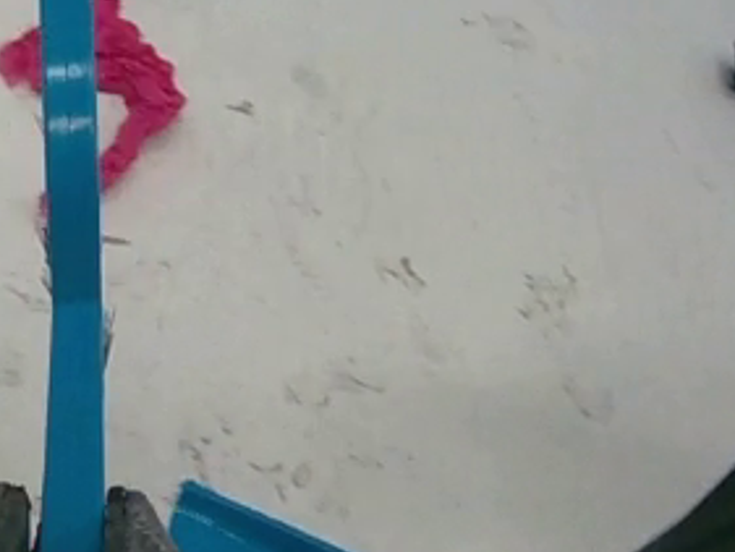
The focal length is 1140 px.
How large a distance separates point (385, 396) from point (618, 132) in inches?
8.13

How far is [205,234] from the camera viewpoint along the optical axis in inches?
17.48

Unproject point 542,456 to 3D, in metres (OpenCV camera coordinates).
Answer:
(0.067, 0.072, 0.470)

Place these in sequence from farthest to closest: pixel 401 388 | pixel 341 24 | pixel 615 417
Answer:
pixel 341 24
pixel 615 417
pixel 401 388

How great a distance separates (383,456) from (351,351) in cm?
4.3

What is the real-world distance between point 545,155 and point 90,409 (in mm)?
434

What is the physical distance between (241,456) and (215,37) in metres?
0.190

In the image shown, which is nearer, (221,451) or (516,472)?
(221,451)

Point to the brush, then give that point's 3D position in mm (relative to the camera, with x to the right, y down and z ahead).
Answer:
(69, 132), at (-42, -21, 158)

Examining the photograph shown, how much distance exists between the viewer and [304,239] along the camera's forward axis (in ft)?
1.526

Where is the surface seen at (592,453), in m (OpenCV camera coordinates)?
(0.088, 0.073, 0.483)

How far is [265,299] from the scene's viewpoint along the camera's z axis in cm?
44.3

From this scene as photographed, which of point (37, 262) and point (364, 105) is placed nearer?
point (37, 262)

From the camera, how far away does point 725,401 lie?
53.1 centimetres

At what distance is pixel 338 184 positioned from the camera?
19.20 inches

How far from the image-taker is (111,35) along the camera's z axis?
45.5cm

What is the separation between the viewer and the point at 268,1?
518 millimetres

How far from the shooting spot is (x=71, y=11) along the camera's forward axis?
168mm
